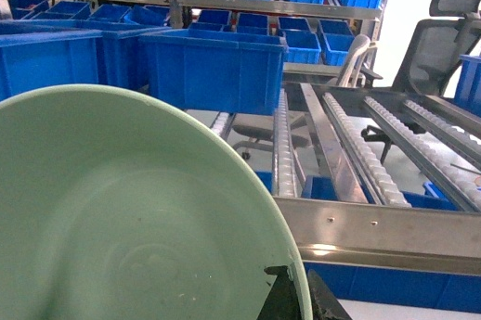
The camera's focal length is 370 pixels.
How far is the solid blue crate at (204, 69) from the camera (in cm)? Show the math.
Real size ≈ 31.3 cm
Edge pixels: (150, 66), (281, 75)
Apparent size = sqrt((281 - 150)^2 + (75 - 66)^2) = 131 px
Depth = focal length * real size / apparent size = 370 * 31.3 / 131 = 88.4 cm
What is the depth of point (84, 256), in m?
0.13
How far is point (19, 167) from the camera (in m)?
0.10
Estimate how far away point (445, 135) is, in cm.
101.7
